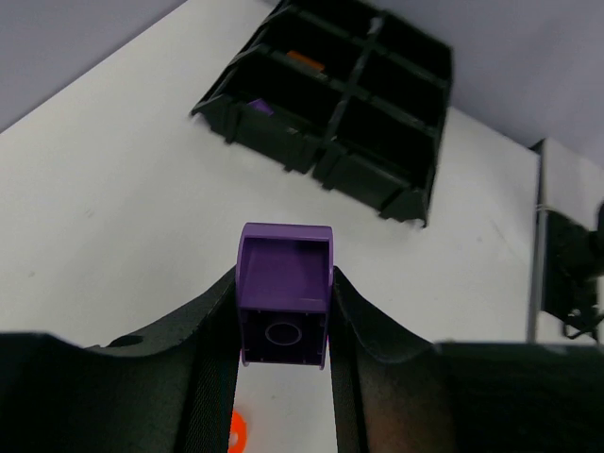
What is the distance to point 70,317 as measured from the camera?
354 mm

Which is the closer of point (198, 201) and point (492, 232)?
point (198, 201)

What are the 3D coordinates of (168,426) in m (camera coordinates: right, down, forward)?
(-0.024, 0.036, 0.067)

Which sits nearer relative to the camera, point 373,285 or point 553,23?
point 373,285

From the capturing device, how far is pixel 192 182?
46.4 centimetres

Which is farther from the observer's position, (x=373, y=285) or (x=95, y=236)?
(x=373, y=285)

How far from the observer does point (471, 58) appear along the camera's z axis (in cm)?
66.2

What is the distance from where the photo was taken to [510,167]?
0.661 meters

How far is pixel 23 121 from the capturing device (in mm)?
438

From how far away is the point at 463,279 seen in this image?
1.676 ft

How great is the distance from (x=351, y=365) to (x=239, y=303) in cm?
6.3

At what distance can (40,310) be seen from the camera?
1.146 ft

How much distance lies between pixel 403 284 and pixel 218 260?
0.237 m

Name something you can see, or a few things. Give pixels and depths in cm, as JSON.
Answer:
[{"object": "purple brick", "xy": [284, 270], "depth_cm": 13.6}]

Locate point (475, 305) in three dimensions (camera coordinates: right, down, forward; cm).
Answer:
(23.5, 10.3, 49.5)

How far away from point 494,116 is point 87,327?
76.6 centimetres

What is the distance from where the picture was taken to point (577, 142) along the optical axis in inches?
27.75

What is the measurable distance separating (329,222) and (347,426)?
416 millimetres
